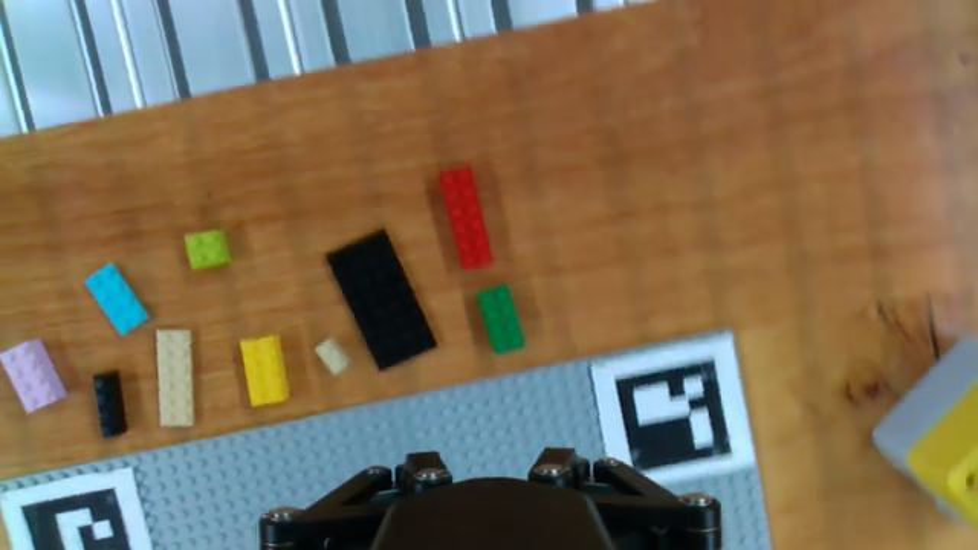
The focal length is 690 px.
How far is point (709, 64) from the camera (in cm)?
34.4
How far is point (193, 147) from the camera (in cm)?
34.7
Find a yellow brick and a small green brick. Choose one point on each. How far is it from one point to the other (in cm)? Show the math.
Yellow brick: at (263, 349), depth ~ 35.5 cm
Small green brick: at (500, 318), depth ~ 35.4 cm
Offset in the image plane ~ 12.2 cm
Depth offset = 35.5 - 35.4 = 0.1 cm
Straight-line distance = sqrt(offset in the image plane**2 + depth offset**2) = sqrt(12.2**2 + 0.1**2) = 12.2 cm
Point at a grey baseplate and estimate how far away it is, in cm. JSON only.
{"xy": [216, 482], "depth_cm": 36.5}
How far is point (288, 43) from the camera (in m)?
0.35
